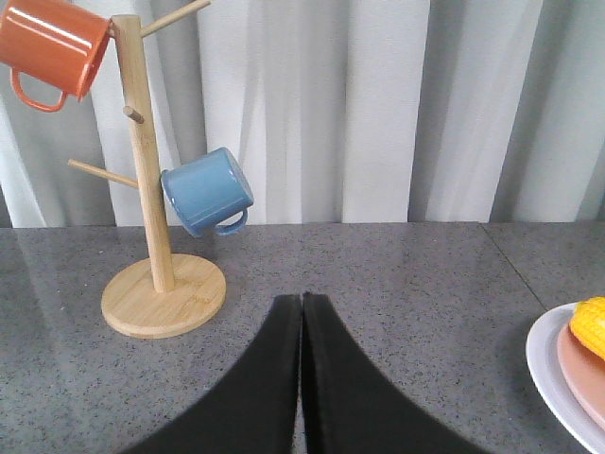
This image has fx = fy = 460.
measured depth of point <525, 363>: 45 centimetres
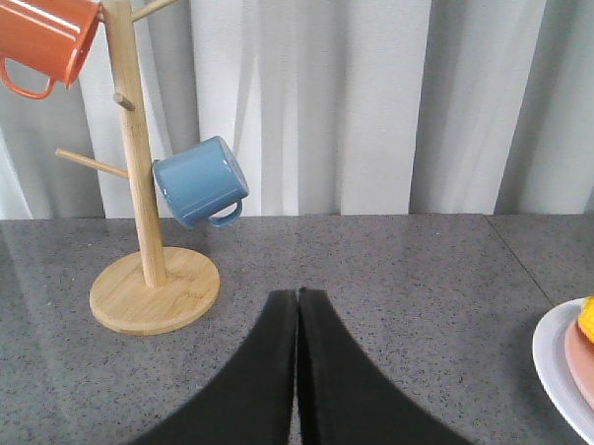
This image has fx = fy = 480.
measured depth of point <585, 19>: 56 centimetres
